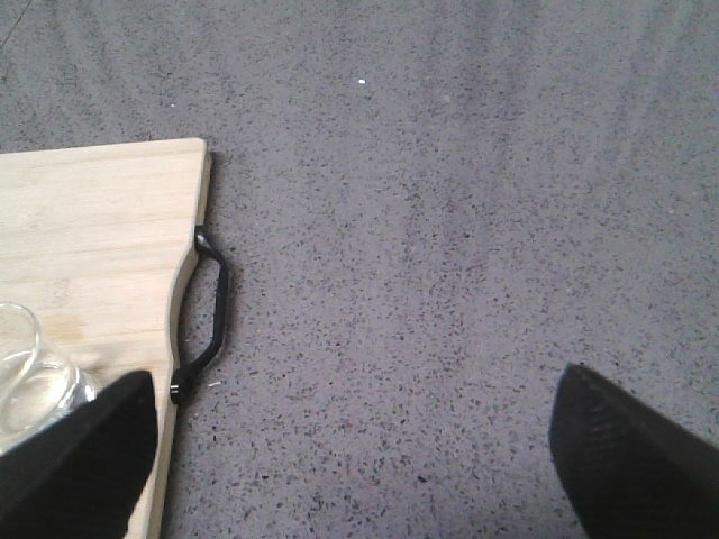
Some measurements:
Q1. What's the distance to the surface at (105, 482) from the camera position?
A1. 9.5 cm

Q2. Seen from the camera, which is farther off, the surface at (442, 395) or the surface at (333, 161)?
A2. the surface at (333, 161)

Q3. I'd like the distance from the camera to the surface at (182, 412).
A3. 27.6 cm

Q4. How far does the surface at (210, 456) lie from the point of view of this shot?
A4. 26.1 cm

